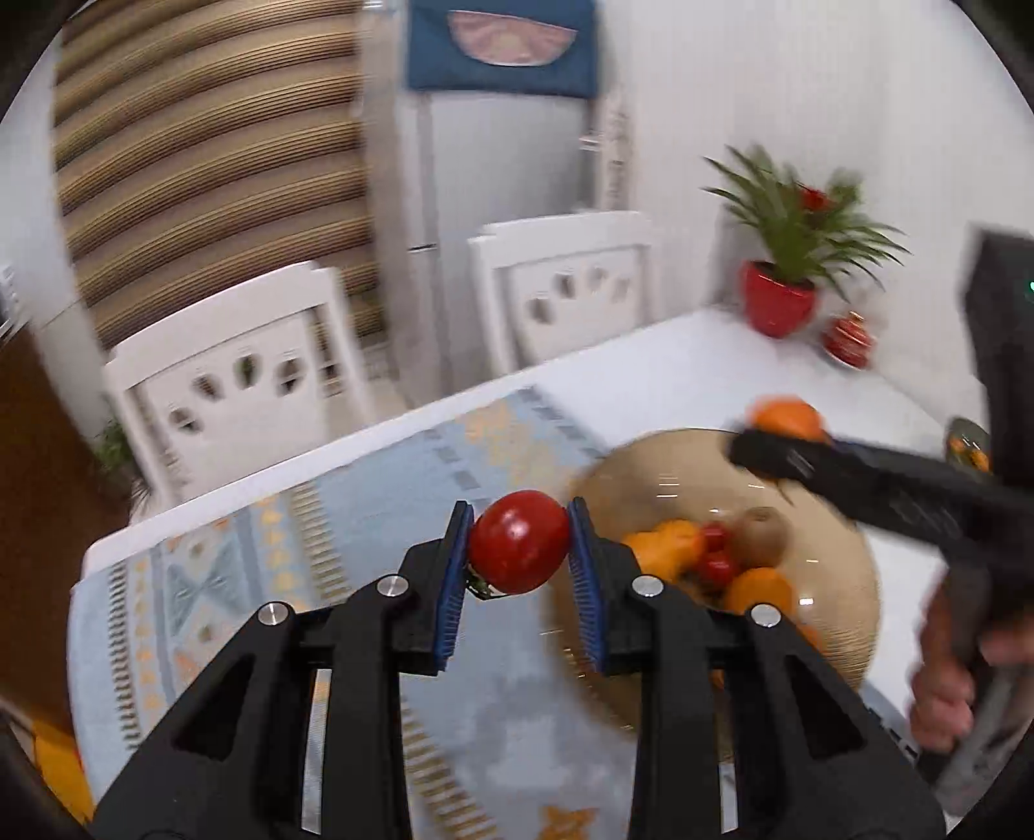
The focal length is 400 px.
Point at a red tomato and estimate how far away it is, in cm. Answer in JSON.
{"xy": [518, 543], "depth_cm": 10.2}
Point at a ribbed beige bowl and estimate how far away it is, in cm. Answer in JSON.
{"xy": [662, 477], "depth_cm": 33.1}
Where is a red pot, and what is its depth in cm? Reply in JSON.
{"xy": [777, 307], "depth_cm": 57.2}
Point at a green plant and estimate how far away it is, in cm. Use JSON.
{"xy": [816, 234], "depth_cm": 46.9}
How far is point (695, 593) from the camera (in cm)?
28.0
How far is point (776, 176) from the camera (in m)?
0.533
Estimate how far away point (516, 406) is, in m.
0.468
